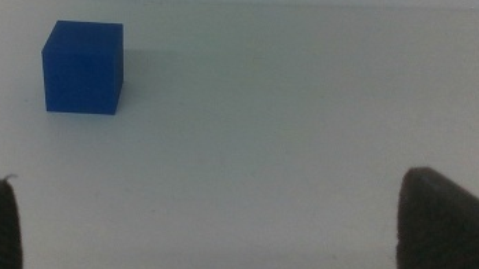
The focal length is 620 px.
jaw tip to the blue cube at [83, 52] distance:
12.8 in.
